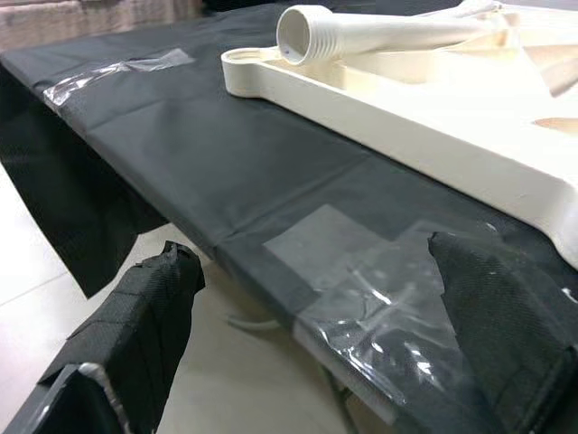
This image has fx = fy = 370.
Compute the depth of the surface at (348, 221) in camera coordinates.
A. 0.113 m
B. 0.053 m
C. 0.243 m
C

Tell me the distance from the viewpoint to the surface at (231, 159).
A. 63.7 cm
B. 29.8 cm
B

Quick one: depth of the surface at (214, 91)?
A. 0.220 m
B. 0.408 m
B

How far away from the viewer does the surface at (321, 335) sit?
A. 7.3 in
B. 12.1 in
A

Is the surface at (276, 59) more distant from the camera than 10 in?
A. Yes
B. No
A

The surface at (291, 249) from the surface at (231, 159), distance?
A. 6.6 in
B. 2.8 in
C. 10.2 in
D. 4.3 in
D

